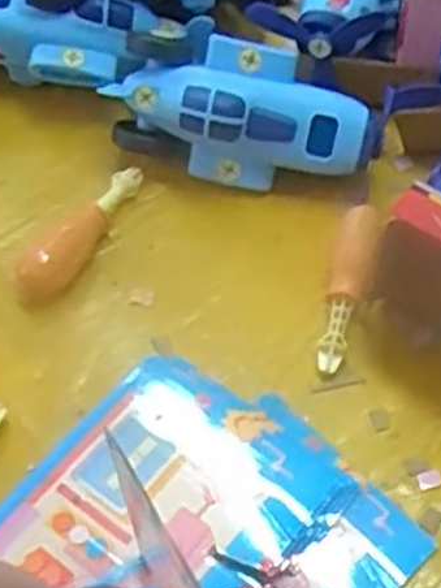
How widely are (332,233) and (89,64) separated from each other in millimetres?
172

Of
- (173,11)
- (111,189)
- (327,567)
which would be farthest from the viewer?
(173,11)

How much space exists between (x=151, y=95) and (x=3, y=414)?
0.184m

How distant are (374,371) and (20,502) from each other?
0.589ft

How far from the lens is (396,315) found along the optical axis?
47.3 cm

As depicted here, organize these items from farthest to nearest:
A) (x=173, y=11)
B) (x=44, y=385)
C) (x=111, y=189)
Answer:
(x=173, y=11), (x=111, y=189), (x=44, y=385)

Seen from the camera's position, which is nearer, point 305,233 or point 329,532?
point 329,532

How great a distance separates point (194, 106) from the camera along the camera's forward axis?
1.614ft

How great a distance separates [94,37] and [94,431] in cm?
23.5

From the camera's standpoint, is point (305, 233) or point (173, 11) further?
point (173, 11)

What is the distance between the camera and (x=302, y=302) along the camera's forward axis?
47.7cm

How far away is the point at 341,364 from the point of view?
0.458m

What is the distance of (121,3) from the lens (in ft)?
1.749

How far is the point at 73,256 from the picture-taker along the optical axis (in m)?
0.490

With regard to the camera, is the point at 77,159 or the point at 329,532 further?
the point at 77,159

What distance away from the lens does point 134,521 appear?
40.4cm

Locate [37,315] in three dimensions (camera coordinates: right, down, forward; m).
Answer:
(-0.094, 0.011, 0.489)

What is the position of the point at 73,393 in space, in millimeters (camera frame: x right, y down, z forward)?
(-72, 49, 462)

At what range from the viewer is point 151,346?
47.8cm

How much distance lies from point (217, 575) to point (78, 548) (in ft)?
0.200

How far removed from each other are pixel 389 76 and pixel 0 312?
0.252m

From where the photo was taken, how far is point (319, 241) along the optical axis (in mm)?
495

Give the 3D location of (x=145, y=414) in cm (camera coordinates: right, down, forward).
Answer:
(-3.5, 5.6, 43.2)
